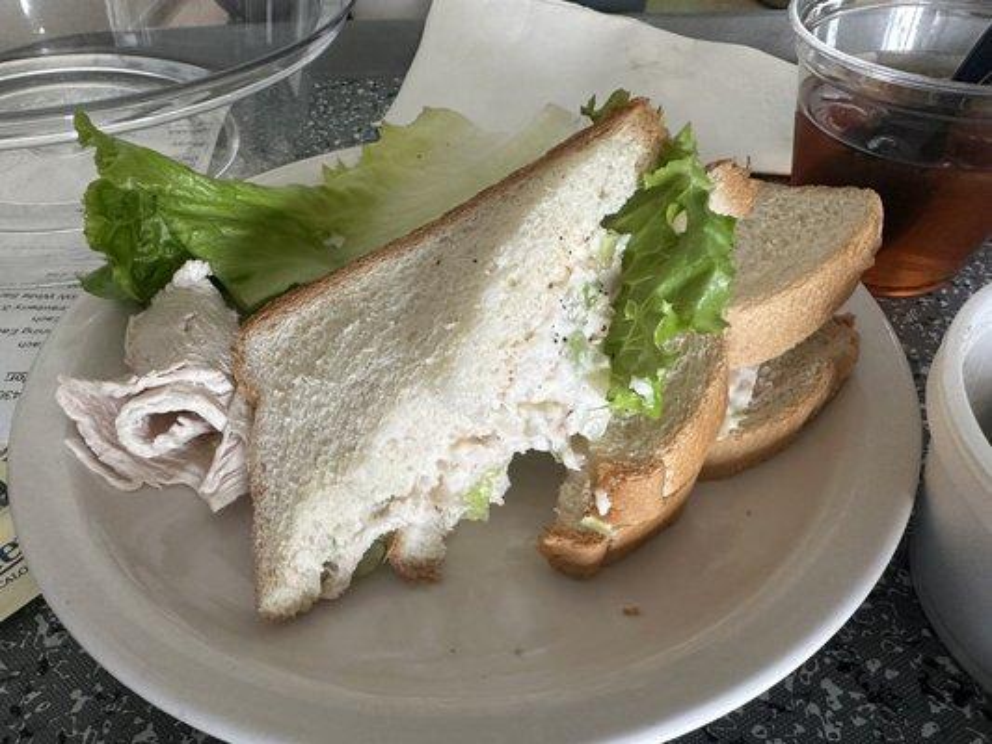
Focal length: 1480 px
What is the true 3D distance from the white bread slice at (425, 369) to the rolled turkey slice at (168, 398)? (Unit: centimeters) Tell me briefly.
I'd say 6 cm.

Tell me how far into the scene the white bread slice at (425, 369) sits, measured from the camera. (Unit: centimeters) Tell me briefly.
The depth is 34 cm.

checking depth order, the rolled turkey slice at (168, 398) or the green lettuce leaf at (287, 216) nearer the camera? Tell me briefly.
That would be the rolled turkey slice.

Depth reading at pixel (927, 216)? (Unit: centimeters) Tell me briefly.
The camera is 42 cm from pixel (927, 216).

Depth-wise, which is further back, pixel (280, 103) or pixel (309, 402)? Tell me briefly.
Pixel (280, 103), by depth.

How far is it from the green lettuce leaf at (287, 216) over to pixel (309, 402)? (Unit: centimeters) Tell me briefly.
Close to 8 cm.

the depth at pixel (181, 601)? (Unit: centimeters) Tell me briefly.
Around 33 cm.

